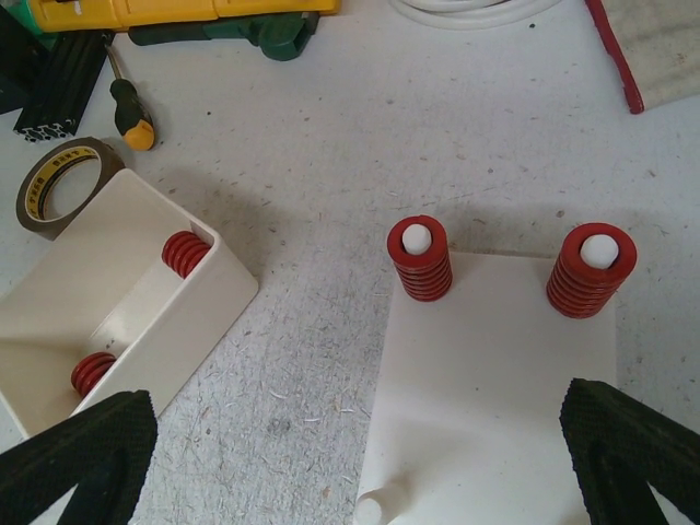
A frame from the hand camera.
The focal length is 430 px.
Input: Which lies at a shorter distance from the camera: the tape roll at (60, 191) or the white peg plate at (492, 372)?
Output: The white peg plate
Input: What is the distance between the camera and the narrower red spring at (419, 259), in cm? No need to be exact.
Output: 21 centimeters
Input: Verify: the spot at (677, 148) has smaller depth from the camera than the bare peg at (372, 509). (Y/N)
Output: N
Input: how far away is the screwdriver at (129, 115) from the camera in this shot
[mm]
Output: 379 millimeters
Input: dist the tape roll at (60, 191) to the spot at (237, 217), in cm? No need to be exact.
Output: 20 centimeters
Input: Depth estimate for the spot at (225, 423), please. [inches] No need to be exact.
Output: 11 inches
